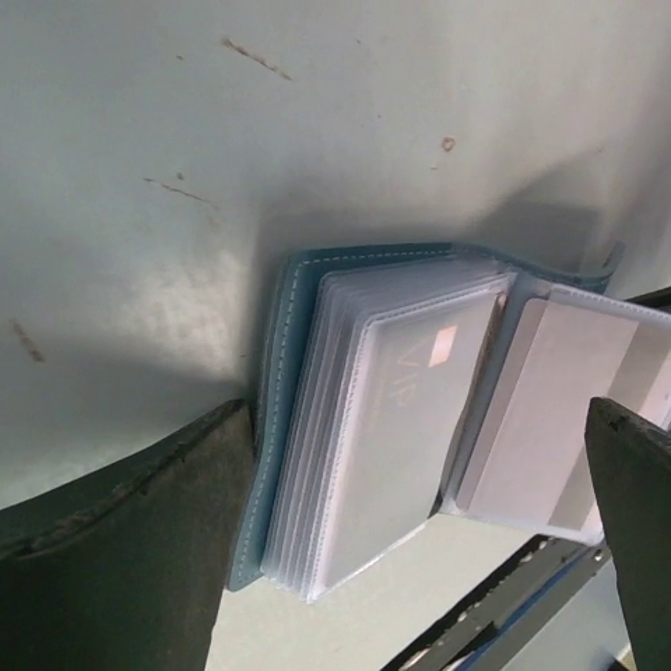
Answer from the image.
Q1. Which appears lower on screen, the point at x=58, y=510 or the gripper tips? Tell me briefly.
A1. In the photo, the point at x=58, y=510 appears lower than the gripper tips.

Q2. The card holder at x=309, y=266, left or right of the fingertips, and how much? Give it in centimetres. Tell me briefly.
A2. Approximately 2.5 cm left.

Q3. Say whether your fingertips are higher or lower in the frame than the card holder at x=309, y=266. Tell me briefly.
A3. The fingertips are lower in the frame.

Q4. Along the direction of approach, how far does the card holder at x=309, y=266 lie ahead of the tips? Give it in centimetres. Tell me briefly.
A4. Roughly 2.0 cm.

